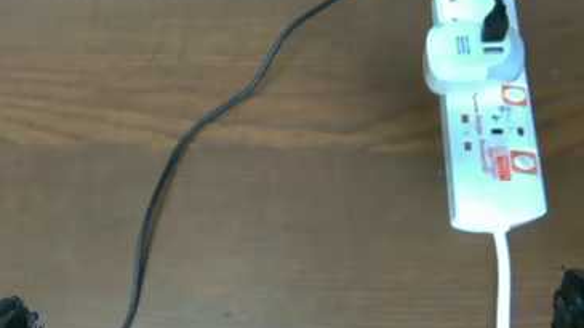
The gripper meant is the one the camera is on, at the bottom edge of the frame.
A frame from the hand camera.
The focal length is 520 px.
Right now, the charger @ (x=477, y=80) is 32.7 centimetres from the gripper tips.
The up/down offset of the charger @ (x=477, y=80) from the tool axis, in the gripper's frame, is 4.9 centimetres down.
